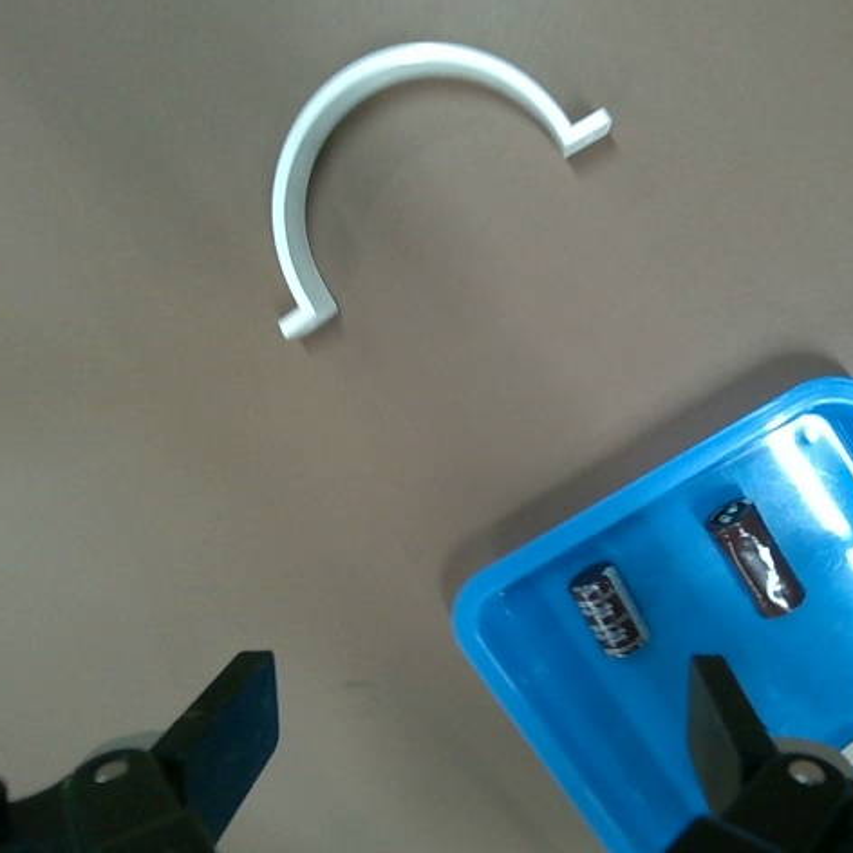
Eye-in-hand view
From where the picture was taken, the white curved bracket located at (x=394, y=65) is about 0.34 m away.
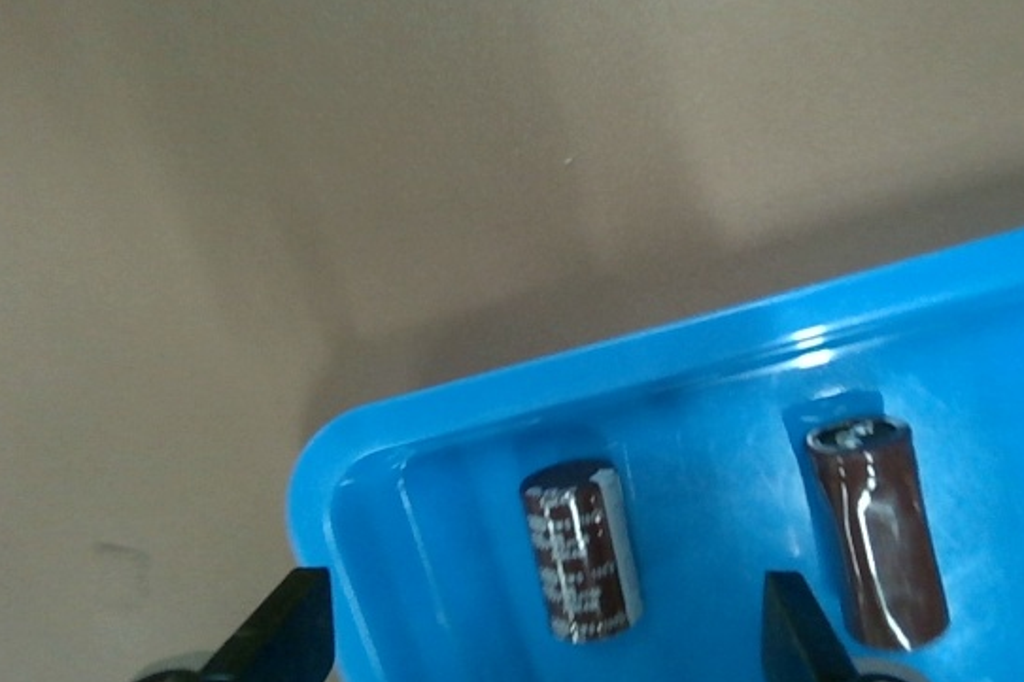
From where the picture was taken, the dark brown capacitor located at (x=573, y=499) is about 0.21 m away.
